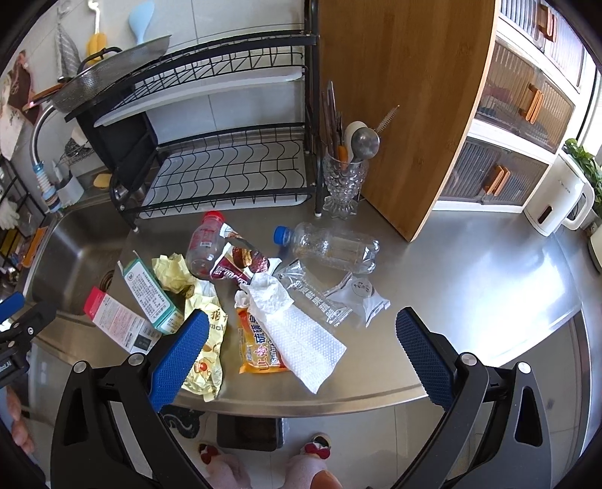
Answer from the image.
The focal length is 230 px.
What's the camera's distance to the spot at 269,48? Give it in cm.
35.7
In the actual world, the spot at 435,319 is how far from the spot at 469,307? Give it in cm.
8.2
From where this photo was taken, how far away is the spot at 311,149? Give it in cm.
49.7
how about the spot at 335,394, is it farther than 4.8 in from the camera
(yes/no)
Yes
